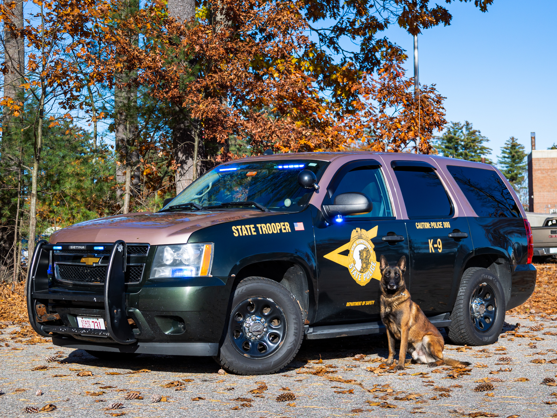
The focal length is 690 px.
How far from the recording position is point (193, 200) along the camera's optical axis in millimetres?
7366

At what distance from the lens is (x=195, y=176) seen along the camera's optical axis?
47.0 feet

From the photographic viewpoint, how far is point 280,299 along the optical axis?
20.3 feet

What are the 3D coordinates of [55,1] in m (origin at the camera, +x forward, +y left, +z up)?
(13.06, 4.17, 3.87)

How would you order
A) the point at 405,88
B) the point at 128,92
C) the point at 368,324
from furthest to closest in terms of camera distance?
the point at 405,88 > the point at 128,92 > the point at 368,324

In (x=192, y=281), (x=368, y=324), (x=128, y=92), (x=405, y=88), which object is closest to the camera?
(x=192, y=281)

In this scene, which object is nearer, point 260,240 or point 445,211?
point 260,240

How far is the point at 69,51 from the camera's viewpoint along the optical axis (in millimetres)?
13460

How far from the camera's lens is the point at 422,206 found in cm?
766

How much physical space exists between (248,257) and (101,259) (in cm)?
125

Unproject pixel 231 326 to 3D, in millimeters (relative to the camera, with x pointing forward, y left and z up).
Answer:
(5955, 402, -1014)

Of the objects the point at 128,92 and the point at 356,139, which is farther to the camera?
the point at 356,139

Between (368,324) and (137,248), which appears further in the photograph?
(368,324)

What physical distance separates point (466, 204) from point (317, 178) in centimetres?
229

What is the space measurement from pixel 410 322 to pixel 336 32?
602 inches

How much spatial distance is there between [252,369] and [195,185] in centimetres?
252

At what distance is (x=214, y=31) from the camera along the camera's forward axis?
47.1 ft

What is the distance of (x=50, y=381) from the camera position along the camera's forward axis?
233 inches

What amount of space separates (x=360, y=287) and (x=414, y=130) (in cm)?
1034

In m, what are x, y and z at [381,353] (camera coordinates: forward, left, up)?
(7.73, -1.15, -1.61)

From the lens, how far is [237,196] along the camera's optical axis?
23.0ft

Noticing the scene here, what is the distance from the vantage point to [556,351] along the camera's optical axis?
780 cm

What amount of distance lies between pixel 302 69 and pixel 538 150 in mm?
59589
